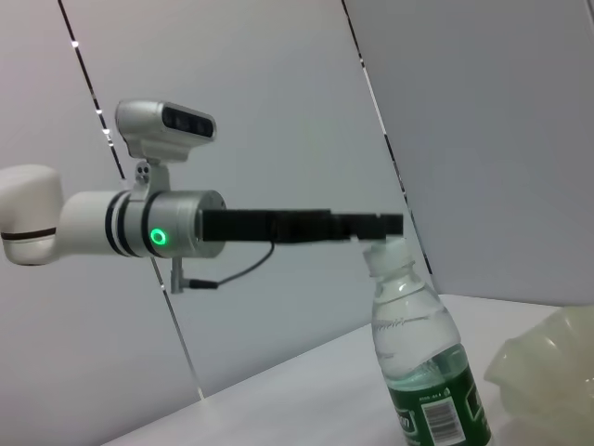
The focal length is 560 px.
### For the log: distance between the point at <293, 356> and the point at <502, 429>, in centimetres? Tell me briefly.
My estimate is 44.1 centimeters.

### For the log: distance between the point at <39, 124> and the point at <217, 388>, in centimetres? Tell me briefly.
My estimate is 44.3 centimeters.

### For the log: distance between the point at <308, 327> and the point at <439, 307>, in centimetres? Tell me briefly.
My estimate is 49.2 centimeters.

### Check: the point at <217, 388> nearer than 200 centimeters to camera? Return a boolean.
True

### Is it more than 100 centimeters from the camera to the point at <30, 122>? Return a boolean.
False

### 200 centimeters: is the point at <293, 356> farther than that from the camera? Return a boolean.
False

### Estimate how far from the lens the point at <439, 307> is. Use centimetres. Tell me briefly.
It's roughly 39.5 centimeters from the lens.

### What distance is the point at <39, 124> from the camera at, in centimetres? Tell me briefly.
It's roughly 76.1 centimeters from the lens.

